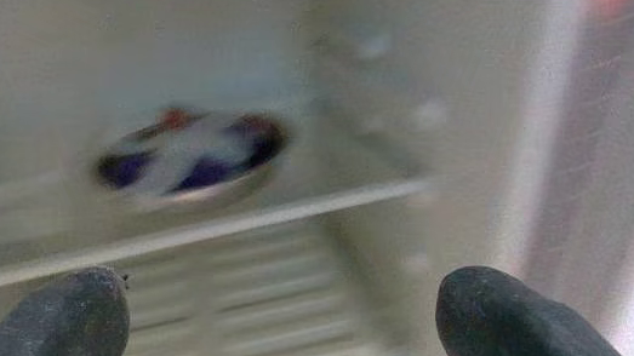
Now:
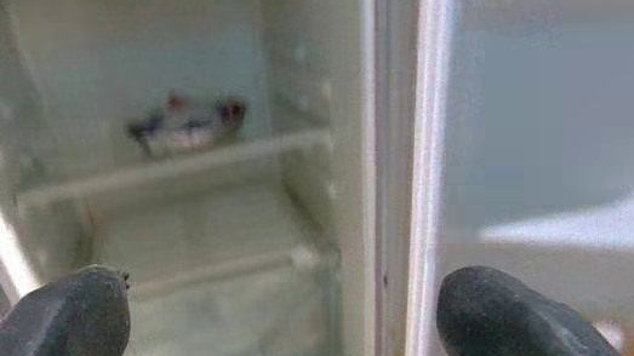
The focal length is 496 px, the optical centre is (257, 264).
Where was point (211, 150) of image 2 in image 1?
[231, 213]
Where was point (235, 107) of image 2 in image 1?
[274, 133]
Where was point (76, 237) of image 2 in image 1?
hidden
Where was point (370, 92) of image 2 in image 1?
[543, 145]
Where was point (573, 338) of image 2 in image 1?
on the gripper
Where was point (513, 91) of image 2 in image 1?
out of view
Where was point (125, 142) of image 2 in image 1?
[92, 193]
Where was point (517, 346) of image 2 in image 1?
on the gripper
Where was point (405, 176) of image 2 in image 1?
[603, 308]
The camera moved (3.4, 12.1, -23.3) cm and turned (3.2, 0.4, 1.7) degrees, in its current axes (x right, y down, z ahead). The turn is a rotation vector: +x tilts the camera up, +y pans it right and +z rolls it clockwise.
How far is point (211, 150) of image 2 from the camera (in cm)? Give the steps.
In image 1: (231, 213)
Lens distortion: small
Corrected for the turn = (231, 213) rotated by (-3.2, -0.4, -1.7) degrees = (227, 242)
Shift in y = 242 − 150 = 92 px
Pixels from centre = 242 − 264 = -22 px
Depth = (focal length × move down − pixels from centre × move ahead) ÷ shift = (496 × 12.1 − (-22) × (-23.3)) ÷ 92 = (6001.6 − 512.6) ÷ 92 = 5489 ÷ 92 = 59.7 cm
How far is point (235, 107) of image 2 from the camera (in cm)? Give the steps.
In image 1: (274, 133)
Lens distortion: small
Corrected for the turn = (274, 133) rotated by (-3.2, -0.4, -1.7) degrees = (267, 162)
Shift in y = 162 − 107 = 55 px
Pixels from centre = 162 − 264 = -102 px
Depth = (focal length × move down − pixels from centre × move ahead) ÷ shift = (496 × 12.1 − (-102) × (-23.3)) ÷ 55 = (6001.6 − 2376.6) ÷ 55 = 3625 ÷ 55 = 65.9 cm
